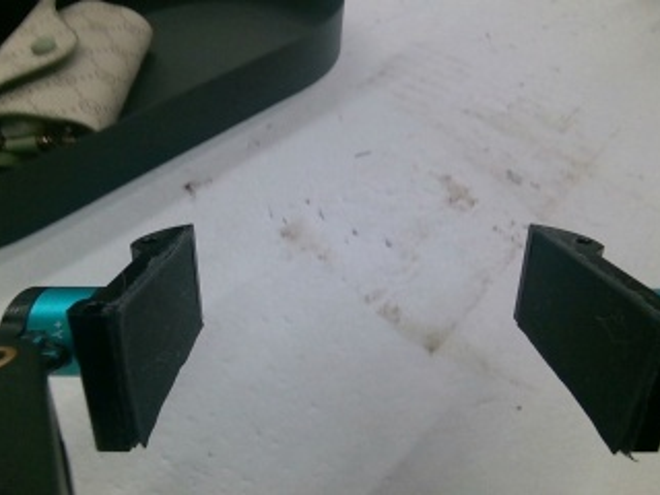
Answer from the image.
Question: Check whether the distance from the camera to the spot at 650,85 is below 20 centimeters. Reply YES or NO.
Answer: NO.

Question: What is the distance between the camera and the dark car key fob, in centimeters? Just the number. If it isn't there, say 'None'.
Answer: None

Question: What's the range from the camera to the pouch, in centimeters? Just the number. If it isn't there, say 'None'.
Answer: 19.1

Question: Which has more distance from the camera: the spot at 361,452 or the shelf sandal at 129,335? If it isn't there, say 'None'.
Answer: None

